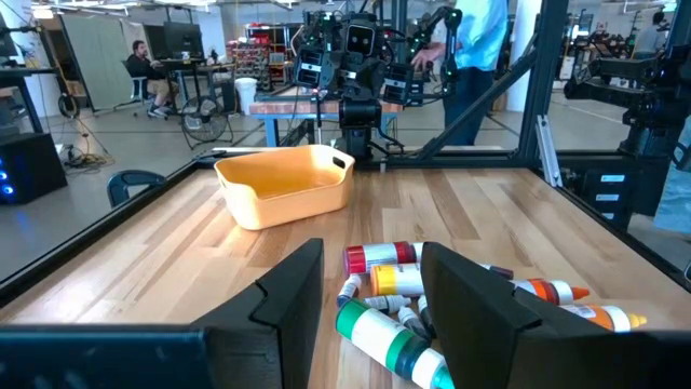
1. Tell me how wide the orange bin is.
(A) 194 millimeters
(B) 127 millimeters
A
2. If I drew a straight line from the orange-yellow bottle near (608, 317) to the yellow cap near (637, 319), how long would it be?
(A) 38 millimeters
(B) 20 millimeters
A
